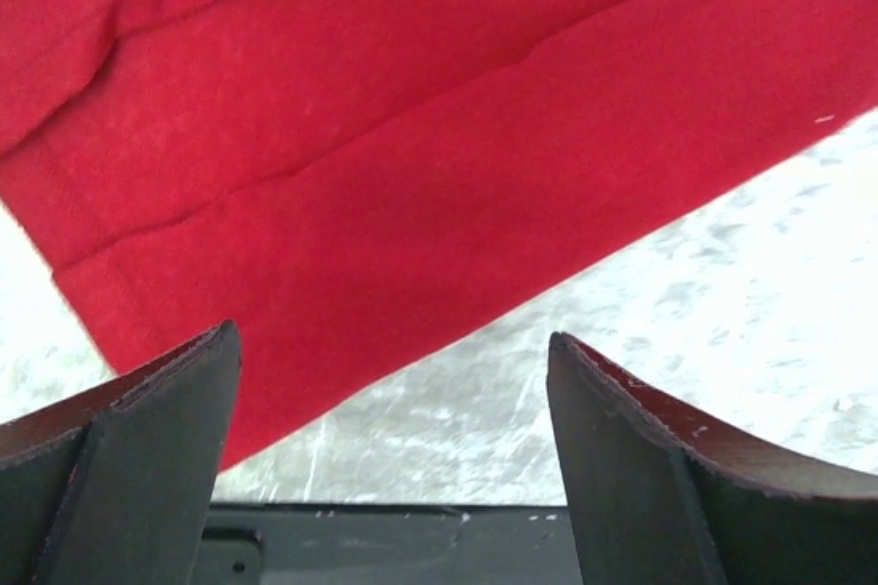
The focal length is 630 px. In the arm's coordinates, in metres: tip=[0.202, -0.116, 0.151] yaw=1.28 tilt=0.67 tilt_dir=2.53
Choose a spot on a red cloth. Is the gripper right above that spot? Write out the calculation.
Red cloth: pixel (343, 122)
Where the gripper would land: (331, 232)
Offset right in the image ≈ 0.007 m
Offset up in the image ≈ 0.048 m
Image right, in the arm's axes = (cos(yaw), sin(yaw)) = (cos(1.28), sin(1.28)) = (0.287, 0.958)
Image up, in the arm's axes = (-sin(yaw), cos(yaw)) = (-0.958, 0.287)
Move = offset right · image right + offset up · image up = 0.007 · (0.287, 0.958) + 0.048 · (-0.958, 0.287) = (-0.044, 0.020) m
Goal = tip + move = (0.202, -0.116) + (-0.044, 0.020) = (0.158, -0.096) m
Length of the move = √((-0.044)² + 0.020²) = 0.048 m
Lined up (within 0.02 m)? 0.048 ≥ 0.02, so no
